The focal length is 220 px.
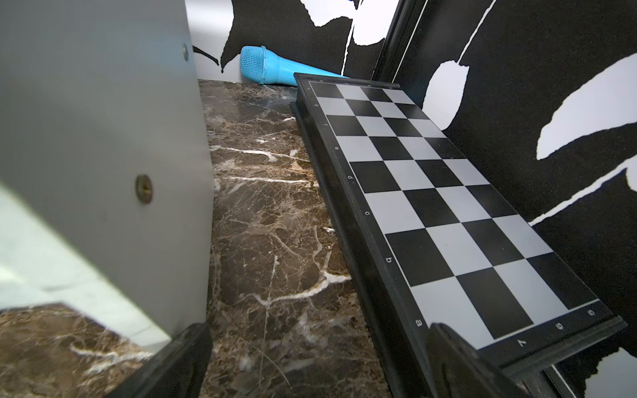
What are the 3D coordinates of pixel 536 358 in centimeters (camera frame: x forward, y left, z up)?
(13.7, -13.7, -8.9)

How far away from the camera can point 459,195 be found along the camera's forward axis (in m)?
0.221

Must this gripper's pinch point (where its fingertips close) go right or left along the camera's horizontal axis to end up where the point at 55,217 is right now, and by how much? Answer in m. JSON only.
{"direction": "left", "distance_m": 0.051}

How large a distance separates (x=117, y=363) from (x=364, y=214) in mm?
180

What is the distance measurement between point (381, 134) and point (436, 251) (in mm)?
143

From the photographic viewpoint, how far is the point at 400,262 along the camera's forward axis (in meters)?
0.160

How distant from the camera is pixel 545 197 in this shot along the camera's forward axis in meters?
0.228

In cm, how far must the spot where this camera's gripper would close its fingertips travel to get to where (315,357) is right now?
7.2

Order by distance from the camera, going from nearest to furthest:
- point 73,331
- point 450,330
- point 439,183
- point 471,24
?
point 450,330, point 73,331, point 439,183, point 471,24

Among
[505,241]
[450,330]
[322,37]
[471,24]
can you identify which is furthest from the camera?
[322,37]

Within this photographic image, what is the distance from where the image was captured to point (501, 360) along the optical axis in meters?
0.132

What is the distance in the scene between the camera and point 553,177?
0.725ft

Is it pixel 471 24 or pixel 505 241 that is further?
pixel 471 24

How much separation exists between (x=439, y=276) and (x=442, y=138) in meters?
0.196

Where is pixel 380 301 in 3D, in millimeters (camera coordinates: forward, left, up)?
(154, -44, -62)

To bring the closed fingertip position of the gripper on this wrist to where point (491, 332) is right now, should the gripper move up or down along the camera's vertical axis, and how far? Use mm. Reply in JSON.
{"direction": "down", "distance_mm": 25}

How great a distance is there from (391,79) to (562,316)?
0.399 m

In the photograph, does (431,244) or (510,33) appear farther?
(510,33)

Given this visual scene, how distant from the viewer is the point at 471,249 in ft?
0.597

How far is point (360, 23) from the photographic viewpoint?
1.210ft

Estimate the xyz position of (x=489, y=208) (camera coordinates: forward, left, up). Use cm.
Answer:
(21.9, -17.1, -0.3)

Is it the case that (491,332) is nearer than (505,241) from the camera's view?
Yes

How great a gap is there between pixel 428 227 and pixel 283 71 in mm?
316

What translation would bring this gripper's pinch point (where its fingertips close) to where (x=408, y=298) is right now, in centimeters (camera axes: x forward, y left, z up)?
(5.0, -5.5, -0.6)

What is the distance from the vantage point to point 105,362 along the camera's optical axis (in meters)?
0.127

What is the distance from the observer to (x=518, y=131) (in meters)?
0.245

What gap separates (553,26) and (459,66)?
3.82 inches
